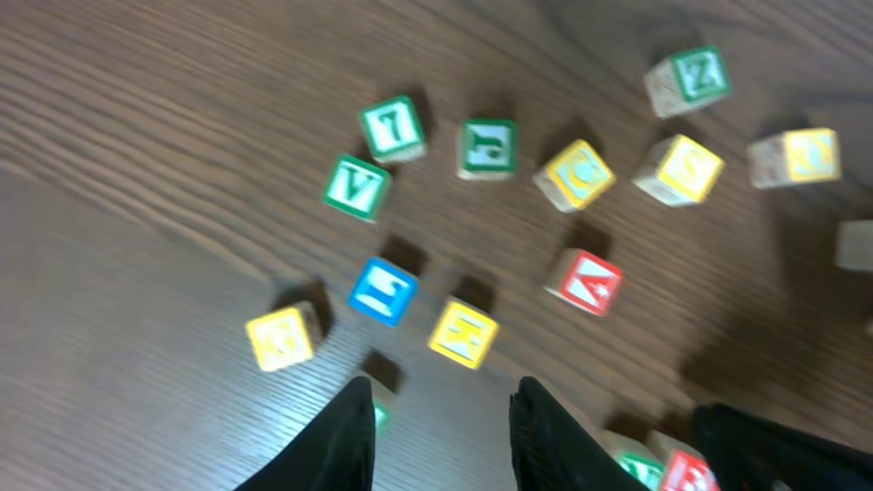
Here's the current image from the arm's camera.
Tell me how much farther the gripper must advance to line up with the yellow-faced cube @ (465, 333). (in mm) 135
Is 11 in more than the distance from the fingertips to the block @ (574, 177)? yes
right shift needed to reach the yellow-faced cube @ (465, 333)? yes
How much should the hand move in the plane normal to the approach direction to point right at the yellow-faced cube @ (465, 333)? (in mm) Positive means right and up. 15, -84
